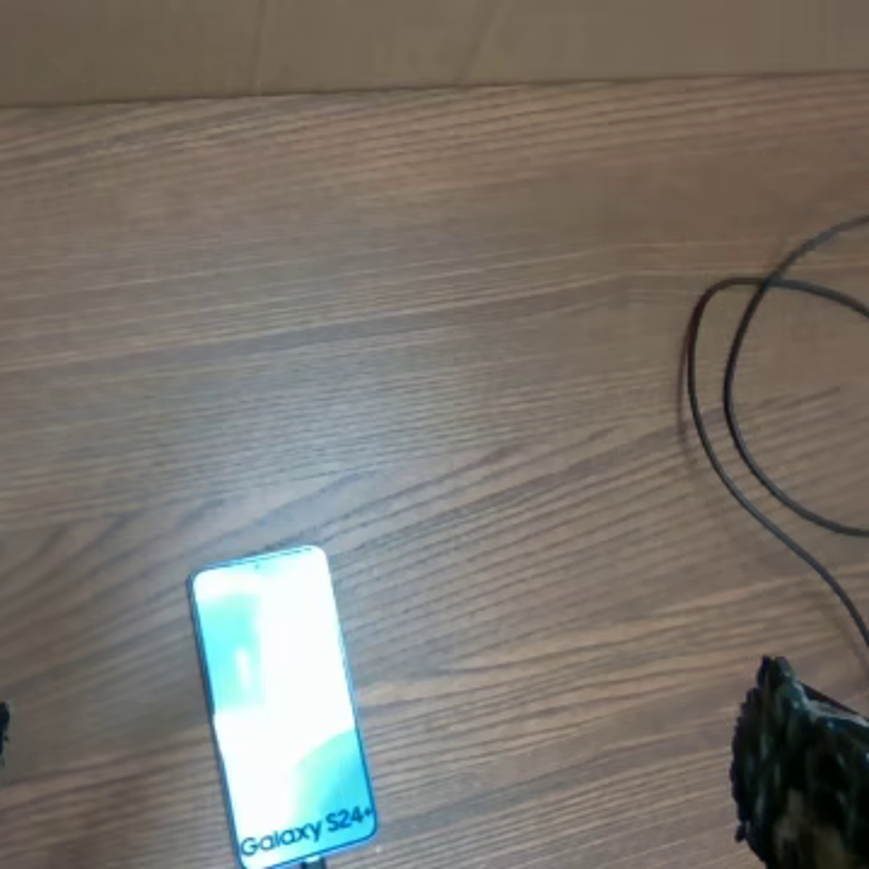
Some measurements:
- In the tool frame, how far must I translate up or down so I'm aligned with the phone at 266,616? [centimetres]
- down: 20.6 cm
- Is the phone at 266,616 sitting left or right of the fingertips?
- left
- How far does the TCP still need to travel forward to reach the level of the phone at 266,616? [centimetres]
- 27.2 cm
